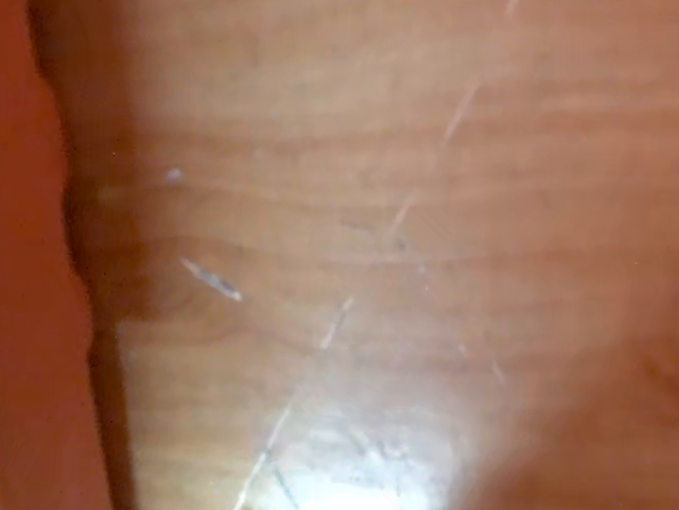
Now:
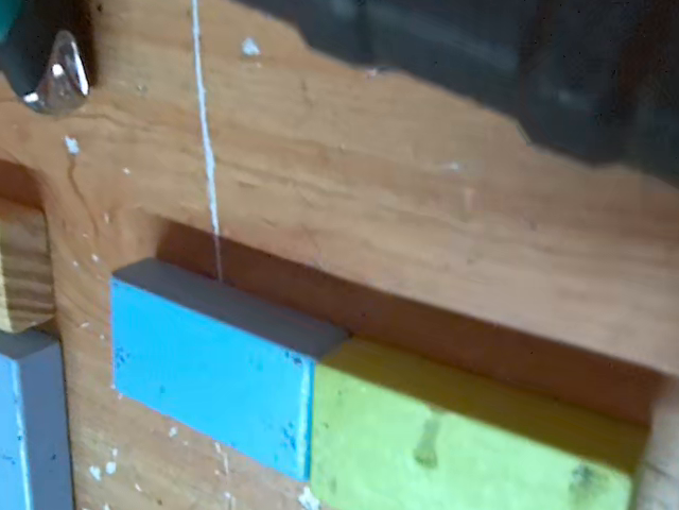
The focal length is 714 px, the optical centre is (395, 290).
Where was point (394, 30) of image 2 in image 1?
moved
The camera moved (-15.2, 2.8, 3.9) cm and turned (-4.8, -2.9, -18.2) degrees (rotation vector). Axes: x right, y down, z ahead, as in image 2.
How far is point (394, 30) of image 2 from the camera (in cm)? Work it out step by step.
In image 1: it moved, so can't triangulate
Depth by eye: about 6.7 cm
